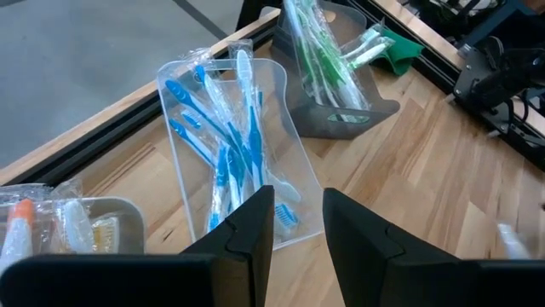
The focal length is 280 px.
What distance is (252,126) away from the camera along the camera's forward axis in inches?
10.33

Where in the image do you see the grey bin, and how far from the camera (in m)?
(328, 77), 0.380 m

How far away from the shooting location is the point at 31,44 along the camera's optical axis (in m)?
1.210

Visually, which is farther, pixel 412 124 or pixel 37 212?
pixel 412 124

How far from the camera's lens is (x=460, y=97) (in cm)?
52.1

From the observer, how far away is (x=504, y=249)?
1.345ft

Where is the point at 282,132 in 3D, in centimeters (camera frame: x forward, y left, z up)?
(36.6, -1.1, 3.1)

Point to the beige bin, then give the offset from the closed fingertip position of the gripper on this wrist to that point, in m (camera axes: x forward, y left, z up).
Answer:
(69,226), offset (0.058, 0.136, -0.024)

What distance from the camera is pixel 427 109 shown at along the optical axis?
50.3 cm

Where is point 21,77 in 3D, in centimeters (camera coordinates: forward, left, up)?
(113.4, 104.9, 32.6)

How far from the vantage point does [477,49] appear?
626 millimetres

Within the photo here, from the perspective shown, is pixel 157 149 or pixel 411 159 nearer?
pixel 157 149

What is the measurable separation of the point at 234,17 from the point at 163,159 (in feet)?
5.494

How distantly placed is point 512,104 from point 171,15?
5.330 feet

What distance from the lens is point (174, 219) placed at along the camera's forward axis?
0.281 metres

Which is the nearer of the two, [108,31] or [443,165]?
[443,165]

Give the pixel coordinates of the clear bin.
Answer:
(226,145)

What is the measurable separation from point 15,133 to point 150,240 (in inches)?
45.82

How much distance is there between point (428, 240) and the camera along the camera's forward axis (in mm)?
373

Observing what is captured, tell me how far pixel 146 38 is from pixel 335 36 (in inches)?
52.74
